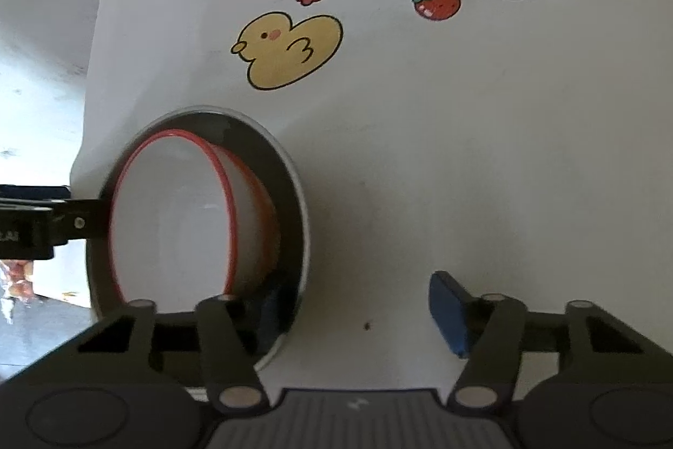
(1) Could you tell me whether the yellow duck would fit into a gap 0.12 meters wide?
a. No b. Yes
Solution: b
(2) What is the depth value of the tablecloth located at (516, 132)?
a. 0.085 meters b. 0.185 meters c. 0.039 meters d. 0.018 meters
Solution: b
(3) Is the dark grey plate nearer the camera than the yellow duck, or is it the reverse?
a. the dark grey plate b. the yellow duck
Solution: a
